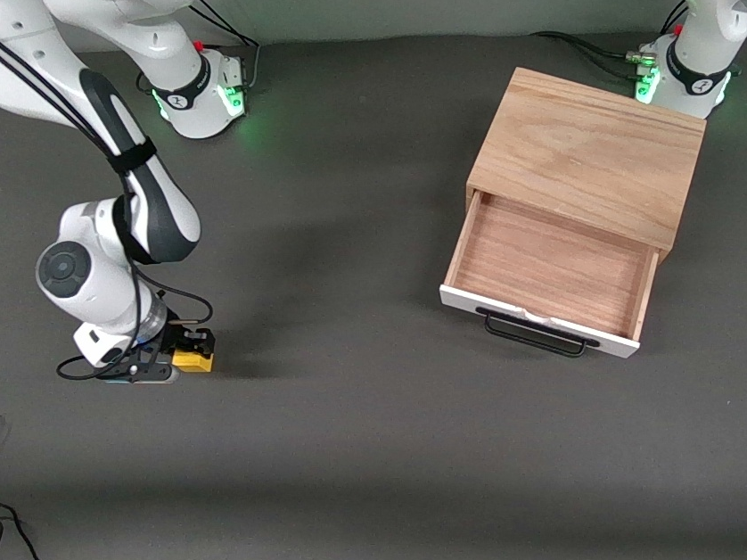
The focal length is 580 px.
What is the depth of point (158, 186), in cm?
74.9
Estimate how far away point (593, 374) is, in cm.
105.1
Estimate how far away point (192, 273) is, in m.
1.16
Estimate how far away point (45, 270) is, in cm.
70.2
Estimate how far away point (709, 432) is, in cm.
100.4
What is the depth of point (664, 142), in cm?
96.7
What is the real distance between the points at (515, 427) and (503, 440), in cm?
3.1
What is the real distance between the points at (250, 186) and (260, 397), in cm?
44.8
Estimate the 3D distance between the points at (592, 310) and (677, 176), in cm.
25.7
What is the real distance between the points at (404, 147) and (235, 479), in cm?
72.9
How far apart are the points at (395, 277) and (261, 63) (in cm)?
61.7
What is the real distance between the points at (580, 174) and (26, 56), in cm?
76.3
